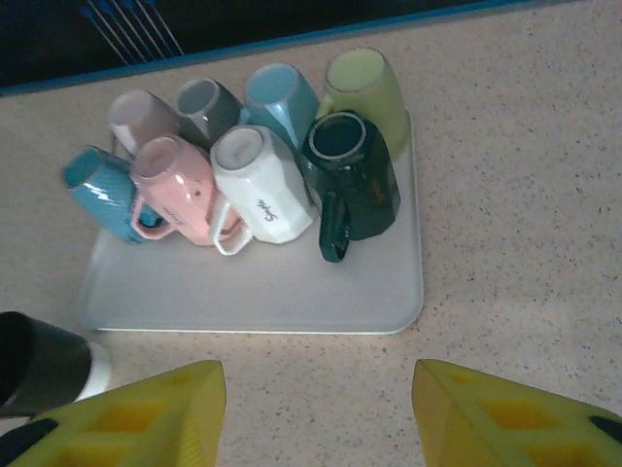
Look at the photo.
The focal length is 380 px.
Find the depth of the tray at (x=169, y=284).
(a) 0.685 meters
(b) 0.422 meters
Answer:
b
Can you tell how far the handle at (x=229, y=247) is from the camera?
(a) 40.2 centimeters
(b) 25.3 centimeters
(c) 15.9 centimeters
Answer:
a
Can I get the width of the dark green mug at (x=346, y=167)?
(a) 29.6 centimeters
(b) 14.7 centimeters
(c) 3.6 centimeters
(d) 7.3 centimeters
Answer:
d
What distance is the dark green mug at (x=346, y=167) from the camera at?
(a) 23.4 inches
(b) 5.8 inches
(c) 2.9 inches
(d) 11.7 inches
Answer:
d
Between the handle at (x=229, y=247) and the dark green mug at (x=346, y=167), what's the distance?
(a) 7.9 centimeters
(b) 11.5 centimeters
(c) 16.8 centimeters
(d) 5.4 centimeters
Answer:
c
